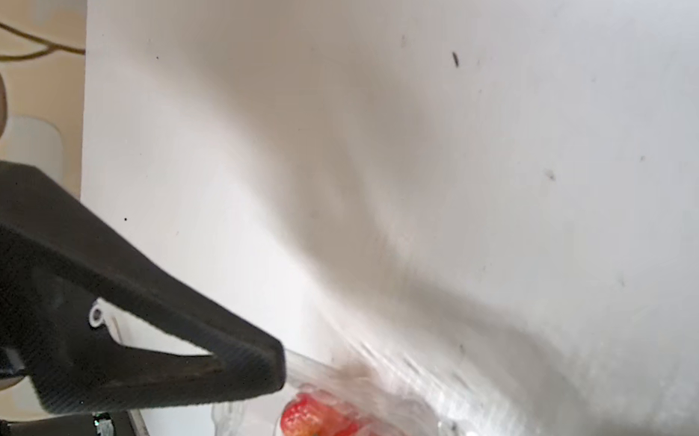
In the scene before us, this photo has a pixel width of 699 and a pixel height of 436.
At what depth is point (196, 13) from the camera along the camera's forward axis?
0.861 ft

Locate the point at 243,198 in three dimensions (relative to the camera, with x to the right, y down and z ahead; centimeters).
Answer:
(-4.0, -0.6, 21.8)

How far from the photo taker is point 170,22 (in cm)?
29.2

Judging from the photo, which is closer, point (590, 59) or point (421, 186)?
point (590, 59)

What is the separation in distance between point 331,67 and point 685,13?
0.347ft

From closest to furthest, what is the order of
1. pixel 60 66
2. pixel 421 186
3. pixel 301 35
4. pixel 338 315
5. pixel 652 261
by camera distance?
pixel 652 261
pixel 421 186
pixel 338 315
pixel 301 35
pixel 60 66

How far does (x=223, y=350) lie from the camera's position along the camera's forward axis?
5.09 inches

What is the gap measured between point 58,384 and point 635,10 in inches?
6.74

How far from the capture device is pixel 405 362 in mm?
135

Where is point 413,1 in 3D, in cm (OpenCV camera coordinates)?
(1.8, -5.1, 13.6)

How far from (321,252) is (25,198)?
76 millimetres

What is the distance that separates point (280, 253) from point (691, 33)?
144 mm

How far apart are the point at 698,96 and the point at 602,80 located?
0.02 m

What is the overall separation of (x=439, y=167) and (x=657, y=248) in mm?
57

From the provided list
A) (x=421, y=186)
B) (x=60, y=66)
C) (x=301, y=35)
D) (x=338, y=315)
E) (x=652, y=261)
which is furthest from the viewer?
(x=60, y=66)

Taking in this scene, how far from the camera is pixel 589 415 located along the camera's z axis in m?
0.09

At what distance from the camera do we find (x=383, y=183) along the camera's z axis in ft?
0.47

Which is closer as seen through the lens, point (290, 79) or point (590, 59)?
point (590, 59)

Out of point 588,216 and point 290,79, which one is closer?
point 588,216

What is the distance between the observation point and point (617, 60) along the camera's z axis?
0.09 m

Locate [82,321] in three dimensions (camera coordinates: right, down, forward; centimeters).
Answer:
(-7.3, 2.9, 15.6)

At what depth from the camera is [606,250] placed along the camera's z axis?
89 mm

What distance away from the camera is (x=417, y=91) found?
0.13 meters
